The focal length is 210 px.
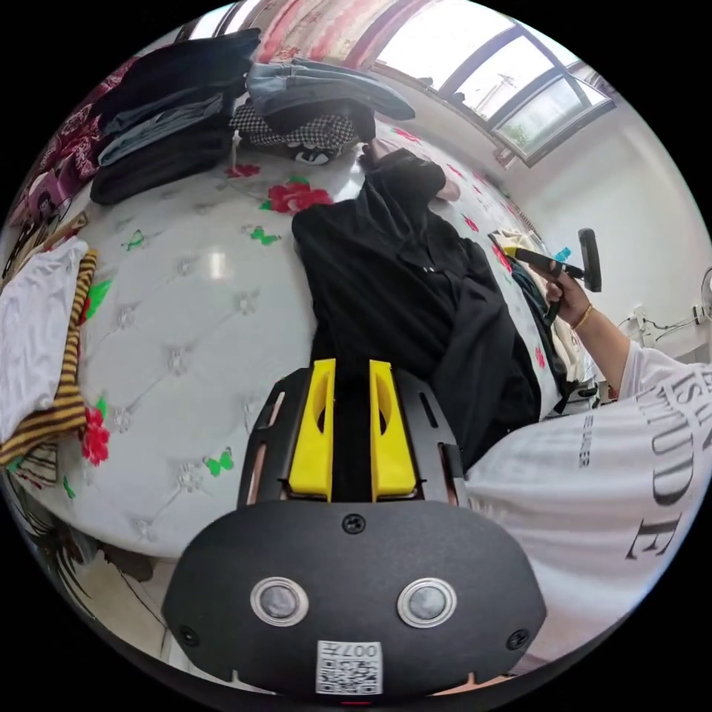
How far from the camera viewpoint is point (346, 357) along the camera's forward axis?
0.903 ft

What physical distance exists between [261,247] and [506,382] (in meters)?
0.57

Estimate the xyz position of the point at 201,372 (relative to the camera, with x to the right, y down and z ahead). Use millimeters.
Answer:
(-210, 15, 233)

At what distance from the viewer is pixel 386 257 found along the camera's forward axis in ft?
1.14

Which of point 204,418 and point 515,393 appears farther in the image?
point 515,393

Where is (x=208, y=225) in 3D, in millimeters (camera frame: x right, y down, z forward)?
(-280, -255, 279)

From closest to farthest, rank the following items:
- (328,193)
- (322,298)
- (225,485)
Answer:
(225,485) → (322,298) → (328,193)

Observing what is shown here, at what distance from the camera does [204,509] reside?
0.18 m

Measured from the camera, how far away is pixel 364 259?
33.7 centimetres

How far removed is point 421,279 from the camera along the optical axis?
0.39m

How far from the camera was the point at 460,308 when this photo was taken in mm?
408

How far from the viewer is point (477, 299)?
434 millimetres

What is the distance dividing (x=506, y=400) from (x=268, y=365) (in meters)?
0.49

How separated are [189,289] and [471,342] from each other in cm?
49.9

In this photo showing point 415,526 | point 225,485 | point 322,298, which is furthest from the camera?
point 322,298

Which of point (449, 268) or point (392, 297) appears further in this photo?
point (449, 268)

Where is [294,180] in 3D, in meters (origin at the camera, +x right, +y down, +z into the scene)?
(-0.157, -0.445, 0.384)

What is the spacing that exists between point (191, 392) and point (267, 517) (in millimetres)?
261

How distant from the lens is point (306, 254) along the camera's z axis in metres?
0.30

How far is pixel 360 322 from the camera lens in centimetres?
30.5

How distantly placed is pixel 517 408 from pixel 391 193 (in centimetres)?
63.3

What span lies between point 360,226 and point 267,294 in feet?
0.83
